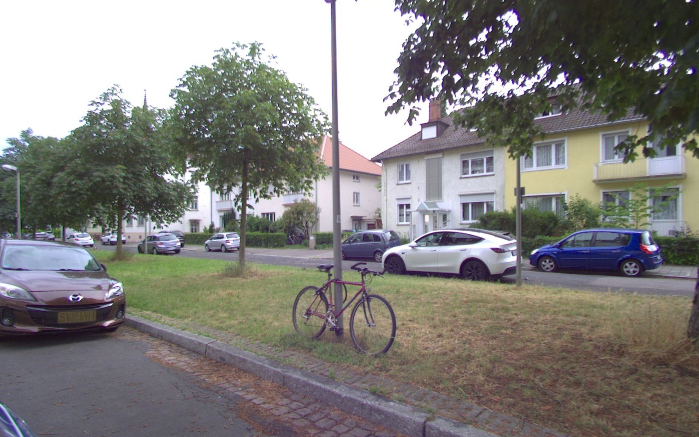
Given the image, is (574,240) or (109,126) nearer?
(574,240)

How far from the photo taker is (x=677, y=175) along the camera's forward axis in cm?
1973

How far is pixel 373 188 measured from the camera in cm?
4173

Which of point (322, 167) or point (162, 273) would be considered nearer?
point (162, 273)

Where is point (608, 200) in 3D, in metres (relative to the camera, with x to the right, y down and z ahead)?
(12.41, -0.84, 19.88)

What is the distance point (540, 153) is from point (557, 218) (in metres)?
5.08

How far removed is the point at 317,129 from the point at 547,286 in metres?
7.07

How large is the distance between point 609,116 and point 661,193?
4434 mm

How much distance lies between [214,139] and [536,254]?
12777 millimetres

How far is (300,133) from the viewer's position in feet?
40.0

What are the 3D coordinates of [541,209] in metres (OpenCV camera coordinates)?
(10.37, -0.47, 22.29)

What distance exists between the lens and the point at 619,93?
612 cm

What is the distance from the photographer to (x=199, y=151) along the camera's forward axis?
12409 millimetres

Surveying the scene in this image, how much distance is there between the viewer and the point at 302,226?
34922 millimetres

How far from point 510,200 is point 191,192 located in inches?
717

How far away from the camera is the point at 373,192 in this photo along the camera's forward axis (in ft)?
137

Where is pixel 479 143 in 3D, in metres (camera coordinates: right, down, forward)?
(8.30, -4.63, 26.29)

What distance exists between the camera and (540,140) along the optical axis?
78.6ft

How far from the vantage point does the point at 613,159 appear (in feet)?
70.1

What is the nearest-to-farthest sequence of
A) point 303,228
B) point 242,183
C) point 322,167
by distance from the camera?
point 242,183 → point 322,167 → point 303,228

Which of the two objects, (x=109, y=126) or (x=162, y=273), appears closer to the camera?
(x=162, y=273)

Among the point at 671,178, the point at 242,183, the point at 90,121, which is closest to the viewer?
the point at 242,183

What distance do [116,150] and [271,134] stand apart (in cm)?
1091
